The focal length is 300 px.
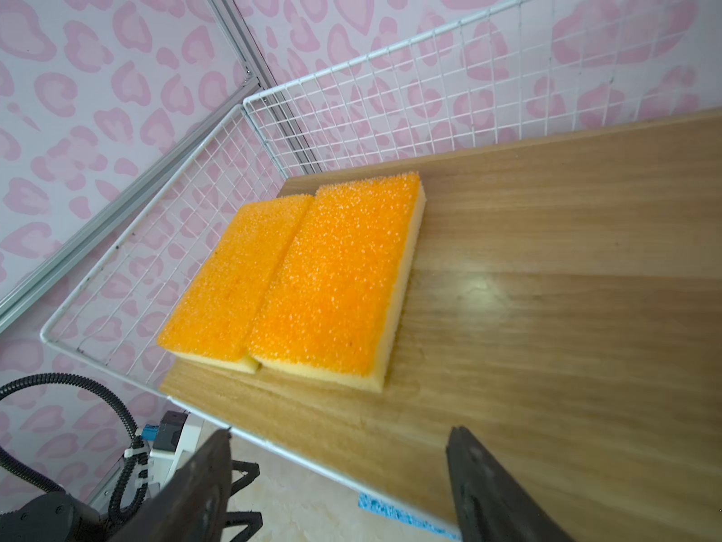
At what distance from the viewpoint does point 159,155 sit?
0.573 meters

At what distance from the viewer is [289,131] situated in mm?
729

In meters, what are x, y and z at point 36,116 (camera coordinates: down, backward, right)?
(-0.228, -0.440, -0.513)

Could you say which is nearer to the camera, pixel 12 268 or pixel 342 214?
pixel 342 214

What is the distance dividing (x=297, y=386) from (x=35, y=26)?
0.656 meters

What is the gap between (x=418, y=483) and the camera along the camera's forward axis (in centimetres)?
10.8

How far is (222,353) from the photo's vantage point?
0.506ft

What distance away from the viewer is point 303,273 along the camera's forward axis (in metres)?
0.164

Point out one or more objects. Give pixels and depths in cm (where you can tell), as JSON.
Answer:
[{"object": "top board", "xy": [586, 211], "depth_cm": 14.9}, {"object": "white wire shelf", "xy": [564, 281]}]

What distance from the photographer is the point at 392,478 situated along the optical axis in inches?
4.42

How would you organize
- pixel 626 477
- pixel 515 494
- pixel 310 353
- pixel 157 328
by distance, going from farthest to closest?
pixel 157 328 → pixel 310 353 → pixel 626 477 → pixel 515 494

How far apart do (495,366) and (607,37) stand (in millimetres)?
360

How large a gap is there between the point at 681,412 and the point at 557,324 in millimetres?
38

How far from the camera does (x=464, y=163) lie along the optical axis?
0.201m

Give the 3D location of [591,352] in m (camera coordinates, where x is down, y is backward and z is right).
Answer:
(0.027, -0.114, 0.081)

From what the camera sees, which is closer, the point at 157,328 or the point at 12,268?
the point at 12,268

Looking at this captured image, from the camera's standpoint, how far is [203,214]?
2.196ft

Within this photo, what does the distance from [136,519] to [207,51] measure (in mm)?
736
